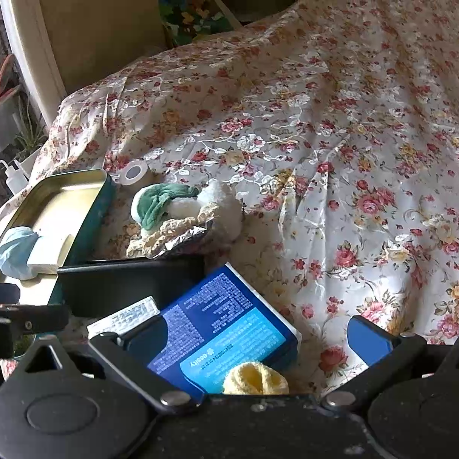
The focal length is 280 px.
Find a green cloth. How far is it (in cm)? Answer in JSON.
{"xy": [155, 198], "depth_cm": 29.7}
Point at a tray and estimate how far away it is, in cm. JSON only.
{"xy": [71, 203], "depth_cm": 38.3}
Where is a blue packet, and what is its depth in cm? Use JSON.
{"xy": [222, 324], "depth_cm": 21.2}
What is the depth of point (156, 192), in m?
0.304
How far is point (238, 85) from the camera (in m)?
0.486
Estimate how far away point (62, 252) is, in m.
0.294
